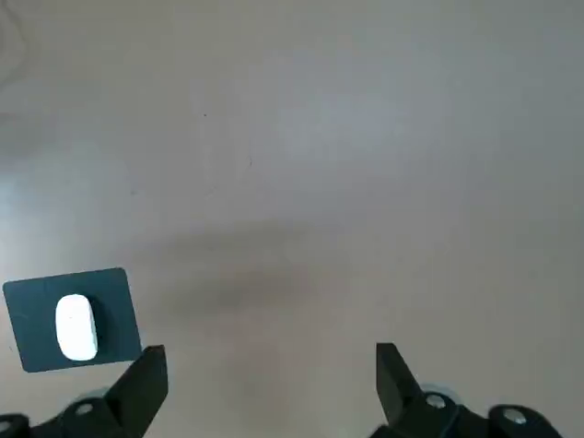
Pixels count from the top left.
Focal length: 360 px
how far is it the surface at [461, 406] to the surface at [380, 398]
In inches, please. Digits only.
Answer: 1.3
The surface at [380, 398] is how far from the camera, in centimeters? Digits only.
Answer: 12.6
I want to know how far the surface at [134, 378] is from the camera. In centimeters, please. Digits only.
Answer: 11.2
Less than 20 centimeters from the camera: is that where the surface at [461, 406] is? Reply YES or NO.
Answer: YES
